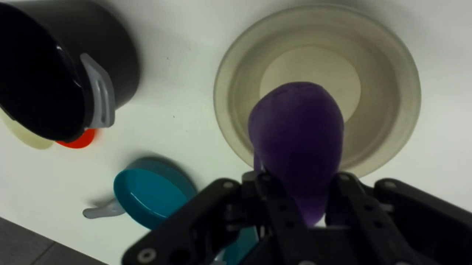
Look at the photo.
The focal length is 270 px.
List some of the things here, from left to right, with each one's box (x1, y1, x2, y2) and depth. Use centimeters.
- black pot: [0, 0, 140, 142]; 28.5 cm
- pale yellow object: [0, 109, 54, 150]; 33.3 cm
- red plastic object: [56, 129, 95, 149]; 34.8 cm
- beige bowl: [214, 5, 421, 177]; 21.2 cm

